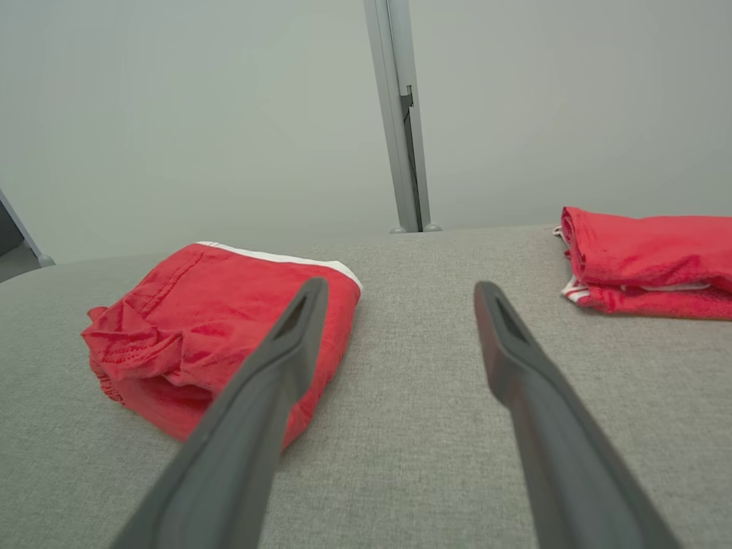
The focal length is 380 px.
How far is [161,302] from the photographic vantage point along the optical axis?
0.879 ft

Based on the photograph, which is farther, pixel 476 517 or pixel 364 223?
pixel 364 223

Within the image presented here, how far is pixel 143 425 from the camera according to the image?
0.255m

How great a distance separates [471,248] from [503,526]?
0.271m

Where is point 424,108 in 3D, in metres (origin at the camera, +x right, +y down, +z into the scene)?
(0.100, -0.287, 0.636)

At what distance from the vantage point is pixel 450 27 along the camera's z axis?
56.3 centimetres

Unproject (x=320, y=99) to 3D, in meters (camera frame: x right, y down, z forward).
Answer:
(-0.080, -0.311, 0.670)

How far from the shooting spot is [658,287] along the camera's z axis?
0.809ft

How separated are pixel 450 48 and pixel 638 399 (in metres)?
0.579

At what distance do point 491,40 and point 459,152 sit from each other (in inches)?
7.09

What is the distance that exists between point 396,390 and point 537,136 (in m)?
0.560

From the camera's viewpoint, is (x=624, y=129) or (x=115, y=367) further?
(x=624, y=129)

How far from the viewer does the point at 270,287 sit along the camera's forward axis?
277mm

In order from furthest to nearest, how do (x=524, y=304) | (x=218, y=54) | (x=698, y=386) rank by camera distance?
1. (x=218, y=54)
2. (x=524, y=304)
3. (x=698, y=386)

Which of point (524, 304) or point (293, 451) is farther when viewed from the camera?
point (524, 304)

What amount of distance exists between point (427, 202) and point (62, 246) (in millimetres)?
959

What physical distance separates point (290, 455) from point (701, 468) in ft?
0.683

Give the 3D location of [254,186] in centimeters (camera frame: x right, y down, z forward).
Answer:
(-22.8, -18.3, 79.5)

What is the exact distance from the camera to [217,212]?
851 mm

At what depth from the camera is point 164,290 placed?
27.5 cm

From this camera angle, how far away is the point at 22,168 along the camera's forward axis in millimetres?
925

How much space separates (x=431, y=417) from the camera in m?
0.212

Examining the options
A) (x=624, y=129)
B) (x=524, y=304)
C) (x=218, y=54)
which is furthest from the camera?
(x=218, y=54)
